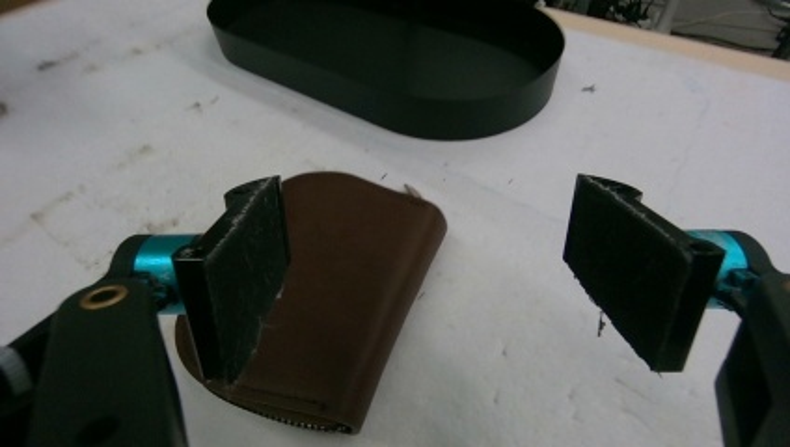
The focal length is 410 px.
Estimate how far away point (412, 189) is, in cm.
22.4
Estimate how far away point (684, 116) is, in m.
0.257
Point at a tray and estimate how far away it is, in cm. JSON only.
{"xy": [436, 67], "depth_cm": 30.2}
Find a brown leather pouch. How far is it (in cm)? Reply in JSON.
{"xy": [366, 230], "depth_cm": 17.4}
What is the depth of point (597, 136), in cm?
24.8
